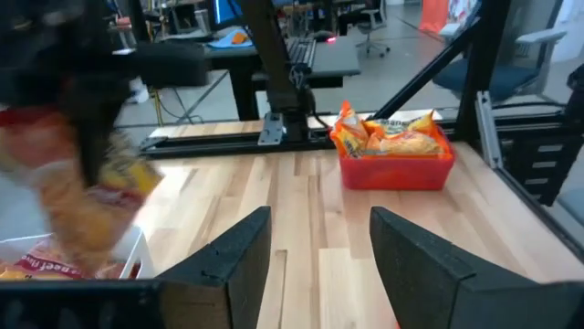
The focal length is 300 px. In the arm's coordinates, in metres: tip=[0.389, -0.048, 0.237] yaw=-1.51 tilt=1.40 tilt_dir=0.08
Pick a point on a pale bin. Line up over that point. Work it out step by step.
Pale bin: at (55, 260)
Going straight down, the gripper lands: below the picture
Gap right in the picture ≈ -0.292 m
Gap up in the picture ≈ 0.146 m
Picture right, in the arm's axes = (cos(yaw), sin(yaw)) = (cos(-1.51), sin(-1.51)) = (0.061, -0.998)
Picture up, in the arm's axes = (-sin(yaw), cos(yaw)) = (0.998, 0.061)
Move = gap right × picture right + gap up × picture up = -0.292 × (0.061, -0.998) + 0.146 × (0.998, 0.061) = (0.128, 0.300) m
Goal = tip + move = (0.389, -0.048) + (0.128, 0.300) = (0.517, 0.252) m
Distance to move = √(0.128² + 0.300²) = 0.326 m
Lined up to begin with (within 0.02 m)? 0.326 ≥ 0.02, so no
